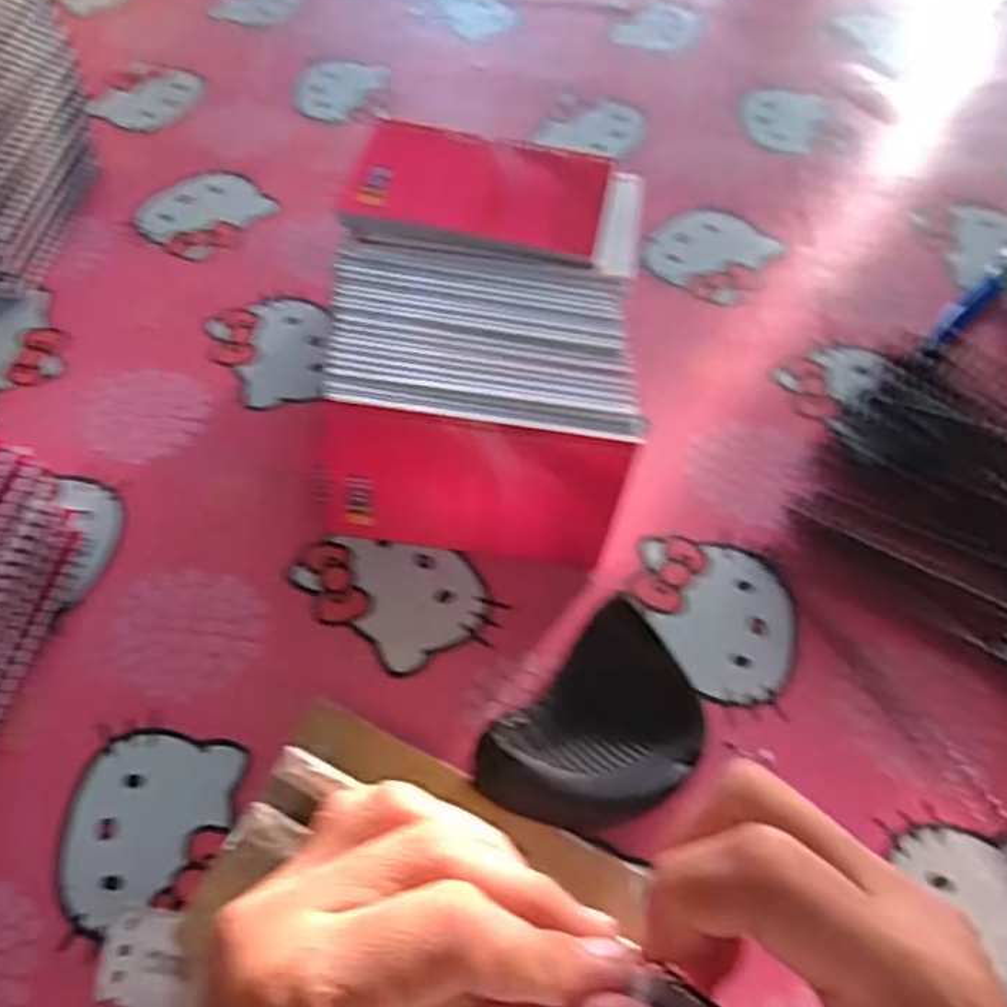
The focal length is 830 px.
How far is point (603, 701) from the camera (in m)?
0.322
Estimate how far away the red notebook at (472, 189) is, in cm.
42.0
